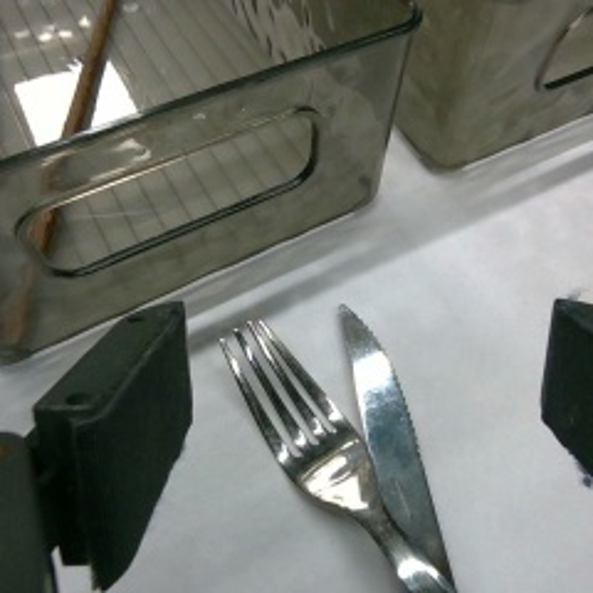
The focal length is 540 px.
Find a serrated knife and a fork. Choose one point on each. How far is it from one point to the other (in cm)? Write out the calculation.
Serrated knife: at (389, 436), depth ≈ 16.3 cm
Fork: at (324, 455), depth ≈ 16.0 cm
Offset in the image plane ≈ 2.0 cm
Depth offset = 16.3 − 16.0 = 0.3 cm
Distance = √(offset in the image plane² + depth offset²) = √(2.0² + 0.3²) = 2.0 cm
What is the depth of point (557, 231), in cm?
20.9
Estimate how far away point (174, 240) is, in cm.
16.1
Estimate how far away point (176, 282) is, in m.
0.180
